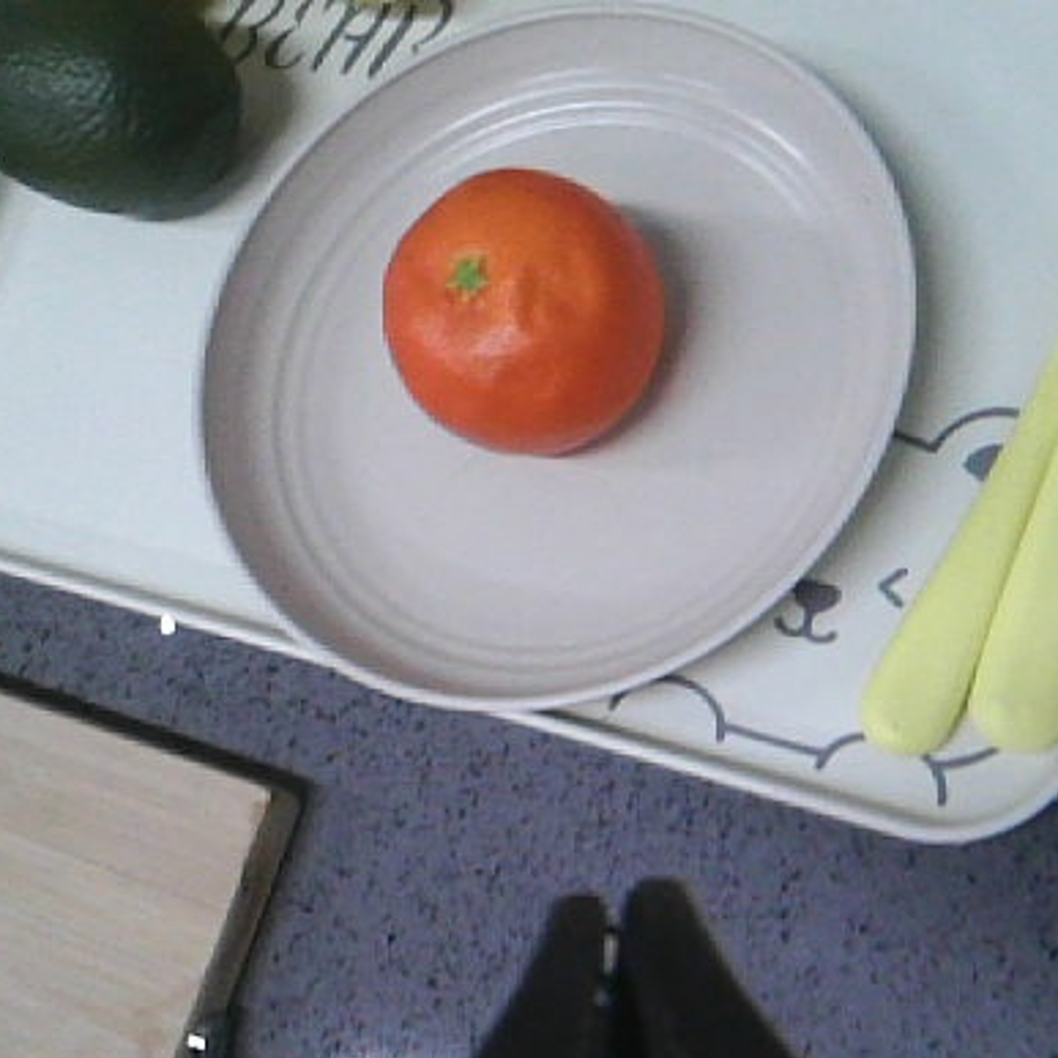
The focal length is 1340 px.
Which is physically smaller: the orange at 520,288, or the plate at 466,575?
the orange
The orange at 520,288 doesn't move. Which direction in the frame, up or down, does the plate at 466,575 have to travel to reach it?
up
